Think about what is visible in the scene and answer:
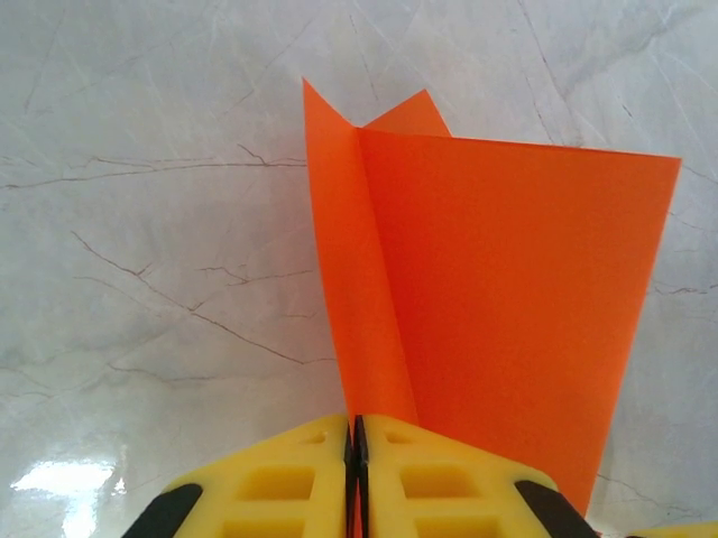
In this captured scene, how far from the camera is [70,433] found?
0.10 meters

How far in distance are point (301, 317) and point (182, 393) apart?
34 mm

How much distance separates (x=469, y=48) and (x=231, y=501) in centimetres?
12.3

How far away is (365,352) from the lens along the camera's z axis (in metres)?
0.11

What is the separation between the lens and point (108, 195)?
0.10 m

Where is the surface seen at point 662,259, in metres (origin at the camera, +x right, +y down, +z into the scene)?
(0.105, -0.004, 0.148)

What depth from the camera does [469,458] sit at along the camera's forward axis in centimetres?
6.9

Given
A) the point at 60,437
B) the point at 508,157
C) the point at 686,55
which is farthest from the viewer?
the point at 686,55

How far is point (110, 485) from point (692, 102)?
209mm

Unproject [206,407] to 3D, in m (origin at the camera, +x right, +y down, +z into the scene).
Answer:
(-0.036, 0.034, 0.107)

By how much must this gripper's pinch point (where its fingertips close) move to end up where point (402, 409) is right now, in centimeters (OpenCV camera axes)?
(1.3, 0.3, 2.7)

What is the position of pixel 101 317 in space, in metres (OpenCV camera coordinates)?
(-0.057, 0.011, 0.099)

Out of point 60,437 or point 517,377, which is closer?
point 60,437

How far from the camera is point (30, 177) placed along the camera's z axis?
94 millimetres

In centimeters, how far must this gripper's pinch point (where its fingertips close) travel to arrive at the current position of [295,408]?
2.6

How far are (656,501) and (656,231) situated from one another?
3.75 inches

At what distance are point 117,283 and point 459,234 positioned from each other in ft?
0.29

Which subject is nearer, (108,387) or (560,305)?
(108,387)

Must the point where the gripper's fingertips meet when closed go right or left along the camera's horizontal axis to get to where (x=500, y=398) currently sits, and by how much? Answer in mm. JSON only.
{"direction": "right", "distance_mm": 43}

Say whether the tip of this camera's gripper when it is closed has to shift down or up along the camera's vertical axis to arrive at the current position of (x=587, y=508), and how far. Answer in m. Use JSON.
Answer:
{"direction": "down", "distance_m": 0.044}

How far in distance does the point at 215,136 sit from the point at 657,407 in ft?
0.55

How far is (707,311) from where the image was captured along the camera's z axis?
15.6cm

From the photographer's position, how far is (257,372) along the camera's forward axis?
0.362ft

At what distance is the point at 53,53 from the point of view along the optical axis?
0.09 meters

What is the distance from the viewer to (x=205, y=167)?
0.10m

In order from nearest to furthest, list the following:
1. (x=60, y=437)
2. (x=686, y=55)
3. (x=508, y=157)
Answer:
(x=60, y=437) < (x=508, y=157) < (x=686, y=55)

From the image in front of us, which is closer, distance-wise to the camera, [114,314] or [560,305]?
[114,314]
